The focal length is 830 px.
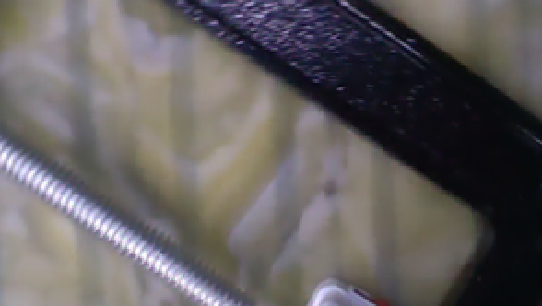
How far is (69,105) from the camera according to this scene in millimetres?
344

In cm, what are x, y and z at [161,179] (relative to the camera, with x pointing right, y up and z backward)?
(-4.4, -1.1, -34.2)

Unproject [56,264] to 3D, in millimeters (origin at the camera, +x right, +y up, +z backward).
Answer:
(-85, -45, -346)

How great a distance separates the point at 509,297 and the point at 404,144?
2.85 inches

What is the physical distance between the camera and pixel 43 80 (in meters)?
0.344

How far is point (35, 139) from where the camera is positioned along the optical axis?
1.133 feet

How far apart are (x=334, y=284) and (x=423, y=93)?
0.083 m

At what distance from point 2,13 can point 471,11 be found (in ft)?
0.611

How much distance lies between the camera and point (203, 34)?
1.109 ft

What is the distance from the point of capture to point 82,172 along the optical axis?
344mm

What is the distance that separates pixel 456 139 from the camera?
0.319 metres

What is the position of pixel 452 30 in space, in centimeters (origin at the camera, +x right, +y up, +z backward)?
(7.3, 4.9, -32.9)

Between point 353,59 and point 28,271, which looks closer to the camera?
point 353,59

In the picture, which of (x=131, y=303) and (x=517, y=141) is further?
(x=131, y=303)

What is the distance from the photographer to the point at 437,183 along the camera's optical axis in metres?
0.324

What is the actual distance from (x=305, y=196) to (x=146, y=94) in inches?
2.97

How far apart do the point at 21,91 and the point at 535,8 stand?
208mm

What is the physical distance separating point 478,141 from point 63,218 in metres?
0.168

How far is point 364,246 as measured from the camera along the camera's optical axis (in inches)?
13.24

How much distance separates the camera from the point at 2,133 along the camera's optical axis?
0.326 metres

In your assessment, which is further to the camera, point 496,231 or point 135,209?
point 135,209
